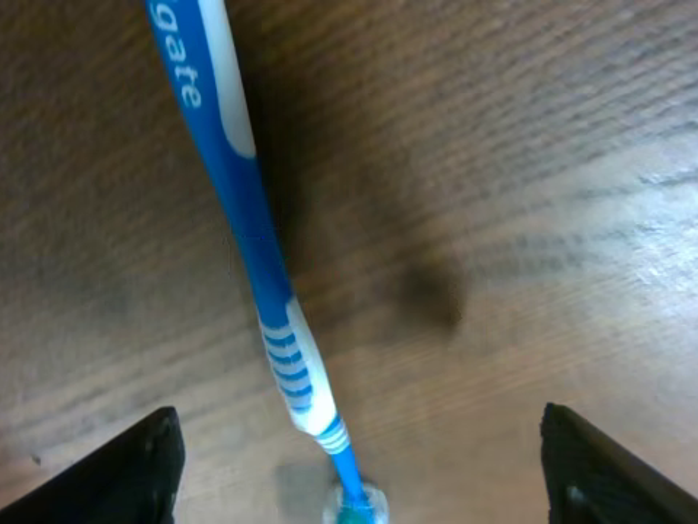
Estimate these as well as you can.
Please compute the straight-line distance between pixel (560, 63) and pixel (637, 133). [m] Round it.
0.02 m
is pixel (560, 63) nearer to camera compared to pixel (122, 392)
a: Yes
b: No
a
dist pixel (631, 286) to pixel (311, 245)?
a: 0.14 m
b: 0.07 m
b
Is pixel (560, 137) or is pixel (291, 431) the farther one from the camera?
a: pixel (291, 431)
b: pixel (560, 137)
a
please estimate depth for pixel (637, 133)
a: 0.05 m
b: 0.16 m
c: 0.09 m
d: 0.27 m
c
